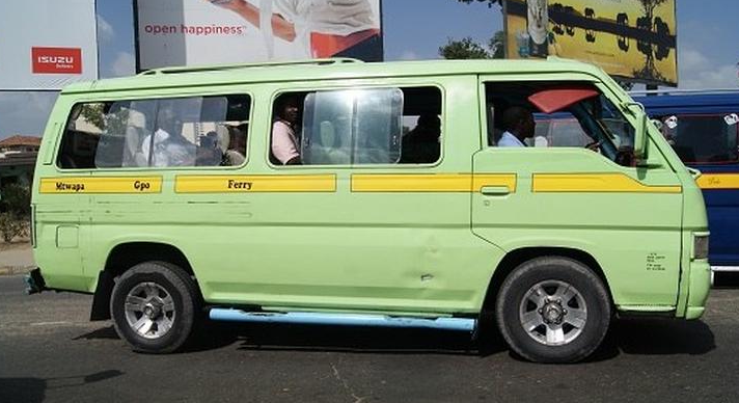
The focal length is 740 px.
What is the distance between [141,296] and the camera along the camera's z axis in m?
6.35

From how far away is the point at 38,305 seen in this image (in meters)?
9.01

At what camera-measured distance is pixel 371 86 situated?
5822mm

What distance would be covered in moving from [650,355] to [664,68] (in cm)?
2096

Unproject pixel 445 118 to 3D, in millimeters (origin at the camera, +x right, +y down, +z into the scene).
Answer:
(583, -631, 5672)

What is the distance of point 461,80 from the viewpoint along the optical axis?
18.7 ft

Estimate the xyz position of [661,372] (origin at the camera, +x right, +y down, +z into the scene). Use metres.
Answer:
(2.14, 1.25, 5.44)

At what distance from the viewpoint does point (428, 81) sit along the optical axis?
5.75 metres

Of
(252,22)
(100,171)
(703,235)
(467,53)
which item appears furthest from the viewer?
(467,53)

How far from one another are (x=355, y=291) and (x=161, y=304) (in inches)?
68.4

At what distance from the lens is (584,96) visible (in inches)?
222

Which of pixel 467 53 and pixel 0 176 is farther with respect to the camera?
pixel 0 176

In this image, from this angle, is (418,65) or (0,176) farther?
(0,176)

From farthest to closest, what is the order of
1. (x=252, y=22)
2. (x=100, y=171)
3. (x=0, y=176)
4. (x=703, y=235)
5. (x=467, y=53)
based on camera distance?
(x=0, y=176)
(x=467, y=53)
(x=252, y=22)
(x=100, y=171)
(x=703, y=235)

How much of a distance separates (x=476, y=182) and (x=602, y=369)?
168 cm

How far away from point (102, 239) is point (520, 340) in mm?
3534

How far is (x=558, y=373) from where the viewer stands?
5432 mm

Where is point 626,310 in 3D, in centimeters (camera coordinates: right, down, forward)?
(190, 80, 548)

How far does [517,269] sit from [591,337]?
2.38 feet

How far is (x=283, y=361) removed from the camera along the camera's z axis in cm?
598

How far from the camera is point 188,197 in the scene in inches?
238

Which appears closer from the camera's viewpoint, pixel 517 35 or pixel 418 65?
pixel 418 65

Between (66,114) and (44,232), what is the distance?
3.42 ft
